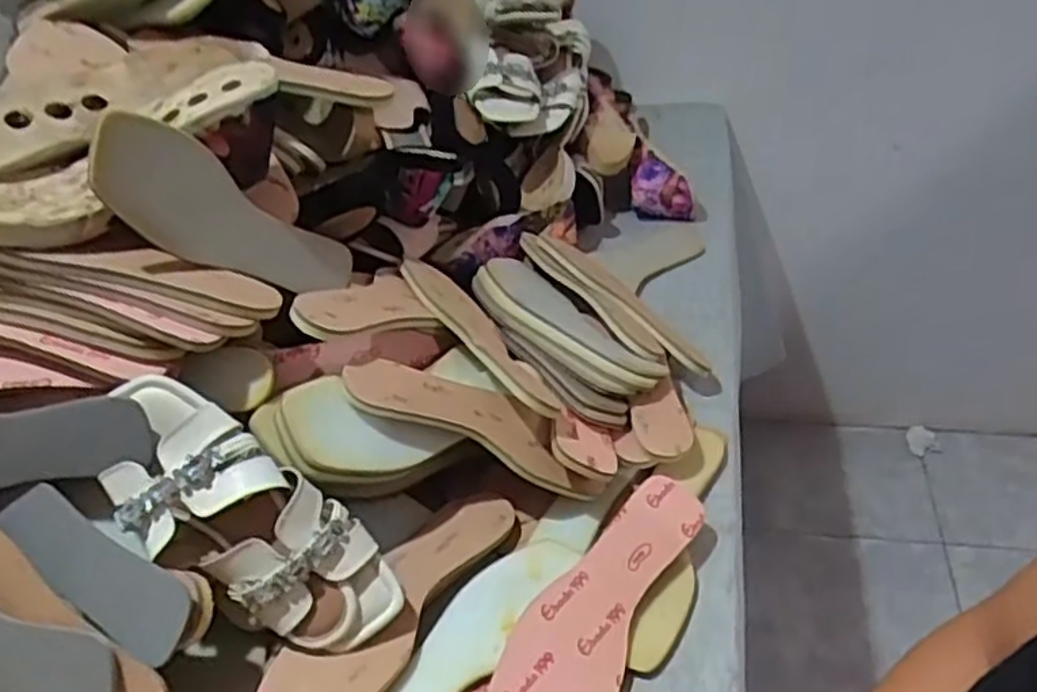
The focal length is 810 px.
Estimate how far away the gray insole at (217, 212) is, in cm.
63.4
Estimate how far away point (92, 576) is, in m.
0.543
